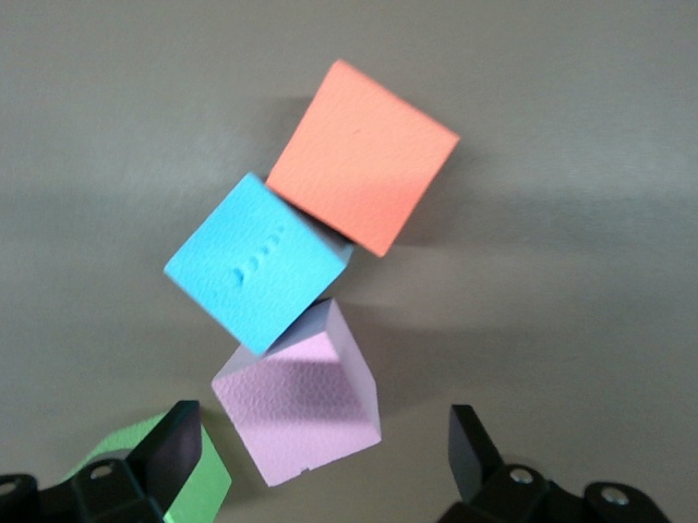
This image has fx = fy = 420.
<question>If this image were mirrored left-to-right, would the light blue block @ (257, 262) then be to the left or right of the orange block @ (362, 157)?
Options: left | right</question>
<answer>right</answer>
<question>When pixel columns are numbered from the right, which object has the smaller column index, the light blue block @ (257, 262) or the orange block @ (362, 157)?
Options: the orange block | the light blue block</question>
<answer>the orange block</answer>
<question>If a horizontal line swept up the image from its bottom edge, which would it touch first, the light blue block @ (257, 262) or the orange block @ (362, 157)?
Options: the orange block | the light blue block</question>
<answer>the light blue block</answer>
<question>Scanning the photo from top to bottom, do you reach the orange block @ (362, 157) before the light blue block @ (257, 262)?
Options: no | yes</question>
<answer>yes</answer>
